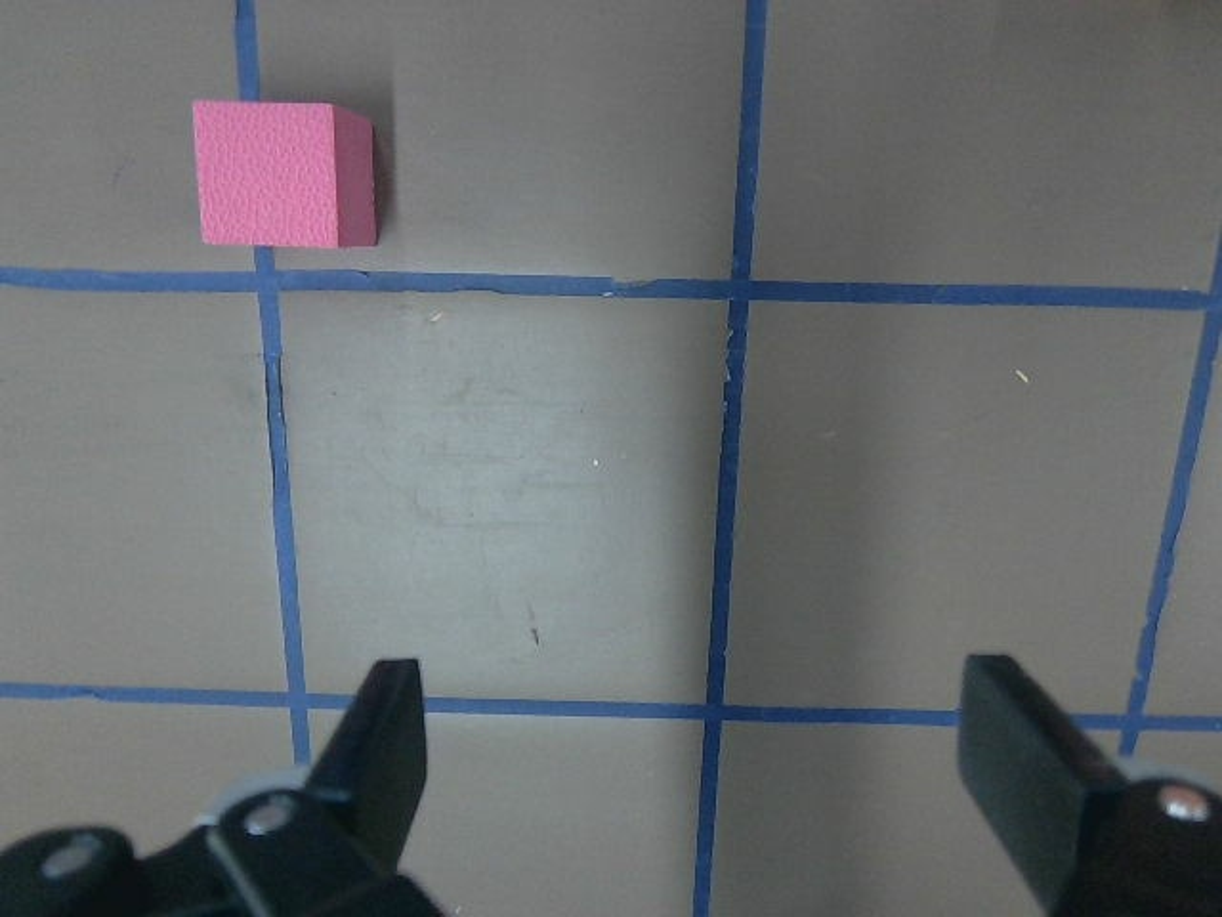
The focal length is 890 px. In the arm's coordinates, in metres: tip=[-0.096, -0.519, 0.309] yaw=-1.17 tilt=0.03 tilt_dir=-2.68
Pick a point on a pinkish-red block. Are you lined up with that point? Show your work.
Pinkish-red block: pixel (281, 167)
Where the gripper would land: (660, 387)
Error right in the picture ≈ -0.162 m
Error up in the picture ≈ 0.108 m
Picture right, in the arm's axes = (cos(yaw), sin(yaw)) = (cos(-1.17), sin(-1.17)) = (0.390, -0.921)
Picture up, in the arm's axes = (-sin(yaw), cos(yaw)) = (0.921, 0.390)
Move = error right * picture right + error up * picture up = -0.162 * (0.390, -0.921) + 0.108 * (0.921, 0.390) = (0.036, 0.191) m
Target = tip + move = (-0.096, -0.519) + (0.036, 0.191) = (-0.060, -0.328) m
Distance to move = sqrt(0.036^2 + 0.191^2) = 0.194 m
Lined up (within 0.02 m)? 0.194 >= 0.02, so no
